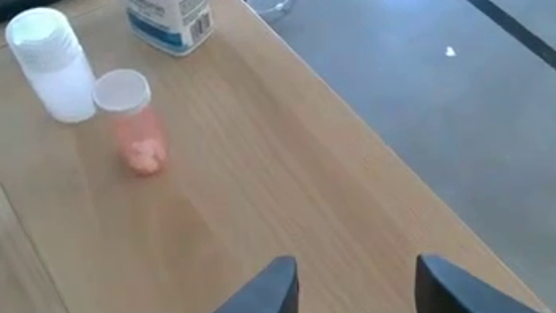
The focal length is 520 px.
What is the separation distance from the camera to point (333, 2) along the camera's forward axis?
75.37 inches

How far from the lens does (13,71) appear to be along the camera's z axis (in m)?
0.348

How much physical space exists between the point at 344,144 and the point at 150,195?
4.58 inches

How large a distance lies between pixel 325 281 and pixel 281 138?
0.095 metres

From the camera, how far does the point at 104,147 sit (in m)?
0.314

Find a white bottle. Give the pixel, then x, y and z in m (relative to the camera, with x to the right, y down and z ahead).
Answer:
(50, 63), at (-0.120, -0.049, 0.286)

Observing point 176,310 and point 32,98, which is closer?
point 176,310

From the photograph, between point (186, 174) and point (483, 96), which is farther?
point (483, 96)

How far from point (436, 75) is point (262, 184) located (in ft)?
5.019

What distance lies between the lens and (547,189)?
144.8 centimetres

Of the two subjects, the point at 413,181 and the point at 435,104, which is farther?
the point at 435,104

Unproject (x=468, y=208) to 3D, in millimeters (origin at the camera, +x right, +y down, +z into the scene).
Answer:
(536, 145, 1410)

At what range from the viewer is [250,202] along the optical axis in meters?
0.292

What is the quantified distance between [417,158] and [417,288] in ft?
4.783

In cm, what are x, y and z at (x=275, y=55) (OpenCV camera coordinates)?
(-0.1, -6.8, 35.7)

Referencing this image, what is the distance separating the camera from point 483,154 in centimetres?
152.0

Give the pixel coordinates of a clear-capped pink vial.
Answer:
(131, 122)

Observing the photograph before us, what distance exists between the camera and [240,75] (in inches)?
13.61

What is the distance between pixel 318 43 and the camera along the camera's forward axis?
5.882 feet
